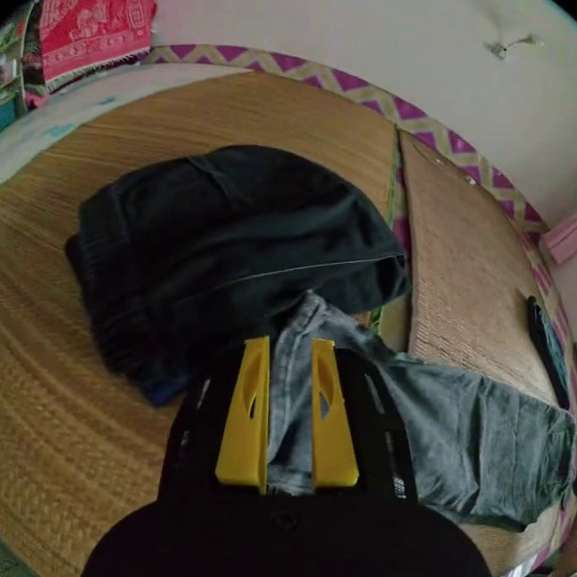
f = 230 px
Say the depth of the surface at (363,200). 33.2 centimeters
Not the pixel distance, the real one: how far is the surface at (461,486) from the surface at (399,383)? 24.1 centimeters
Depth estimate for the surface at (461,486), please. 23.5 centimeters
Guess how far the surface at (218,255) is from the lens. 21.7 centimeters
What's the distance from my viewpoint to the surface at (399,383)? 29.7 centimeters
How far does the camera sit from the surface at (141,294)? 18.5 centimeters
